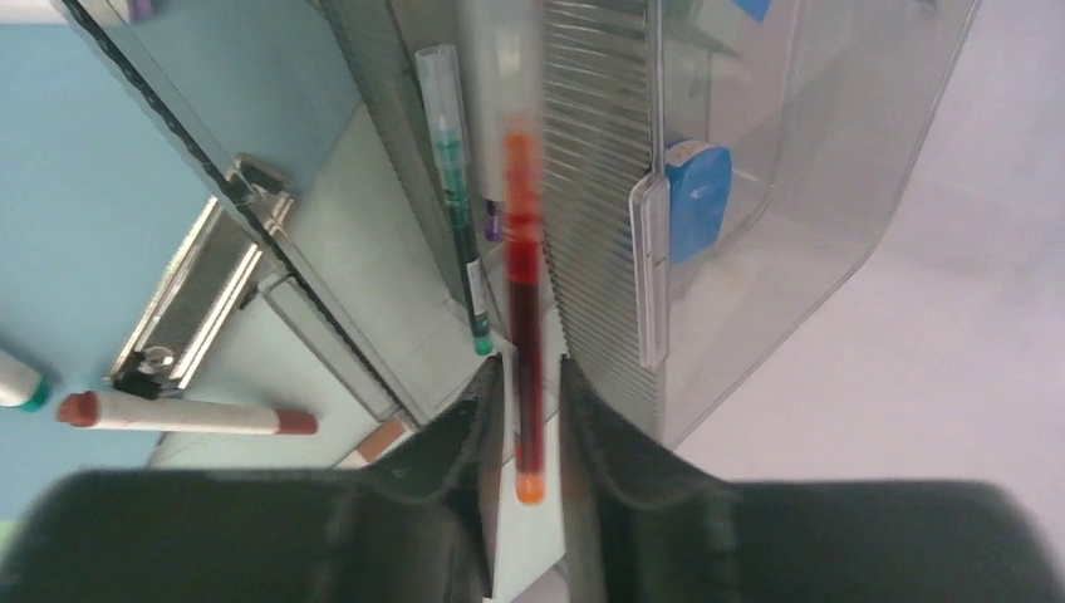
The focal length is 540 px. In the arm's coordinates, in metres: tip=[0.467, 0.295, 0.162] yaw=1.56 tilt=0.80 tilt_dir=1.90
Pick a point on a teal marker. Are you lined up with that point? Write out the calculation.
Teal marker: pixel (437, 59)
Where the gripper would land if it went straight down: (301, 197)
Error right in the picture ≈ 0.030 m
Error up in the picture ≈ 0.061 m
Picture right, in the arm's axes = (cos(yaw), sin(yaw)) = (cos(1.56), sin(1.56)) = (0.011, 1.000)
Picture up, in the arm's axes = (-sin(yaw), cos(yaw)) = (-1.000, 0.011)
Move = error right * picture right + error up * picture up = 0.030 * (0.011, 1.000) + 0.061 * (-1.000, 0.011) = (-0.061, 0.031) m
Goal = tip + move = (0.467, 0.295) + (-0.061, 0.031) = (0.406, 0.326) m
Distance to move = sqrt((-0.061)^2 + 0.031^2) = 0.068 m
Lined up (within 0.02 m)? 0.068 >= 0.02, so no
